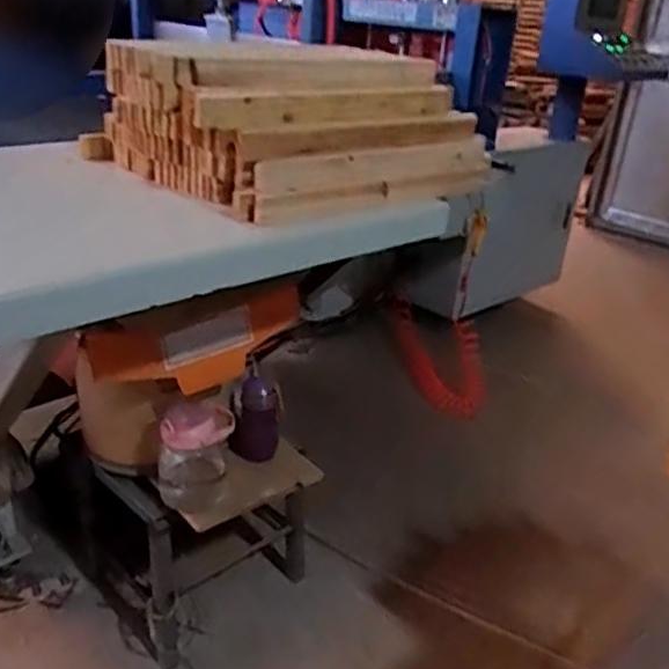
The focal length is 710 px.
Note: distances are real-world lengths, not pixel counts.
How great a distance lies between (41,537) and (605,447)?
4.845ft

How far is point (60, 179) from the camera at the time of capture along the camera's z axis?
4.052 feet

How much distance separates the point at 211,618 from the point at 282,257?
34.90 inches

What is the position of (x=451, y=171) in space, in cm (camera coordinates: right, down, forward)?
(19.2, -26.5, 116.4)

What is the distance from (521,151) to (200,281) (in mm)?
1732

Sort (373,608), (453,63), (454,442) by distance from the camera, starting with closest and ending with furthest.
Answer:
(373,608) < (453,63) < (454,442)

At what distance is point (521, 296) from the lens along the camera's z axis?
284.6 cm

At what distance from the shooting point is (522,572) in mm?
1793

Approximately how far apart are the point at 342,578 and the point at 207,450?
1.736 feet

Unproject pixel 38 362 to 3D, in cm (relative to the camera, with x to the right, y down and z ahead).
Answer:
(-42.7, 4.1, 102.2)

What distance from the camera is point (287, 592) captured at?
1525 mm

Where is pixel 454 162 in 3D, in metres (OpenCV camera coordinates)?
(0.195, -0.280, 1.164)

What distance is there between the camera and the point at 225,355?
1179 millimetres

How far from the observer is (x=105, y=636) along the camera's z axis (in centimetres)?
140.7

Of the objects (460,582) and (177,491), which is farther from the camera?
(460,582)

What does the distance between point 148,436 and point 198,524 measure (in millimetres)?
183

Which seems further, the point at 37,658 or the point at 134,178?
the point at 37,658

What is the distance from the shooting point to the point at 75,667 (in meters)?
1.323

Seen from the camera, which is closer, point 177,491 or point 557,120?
point 177,491

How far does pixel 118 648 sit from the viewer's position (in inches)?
54.60

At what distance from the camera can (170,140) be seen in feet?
3.333

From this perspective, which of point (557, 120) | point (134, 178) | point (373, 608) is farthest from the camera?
point (557, 120)

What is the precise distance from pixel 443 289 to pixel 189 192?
144.9 centimetres
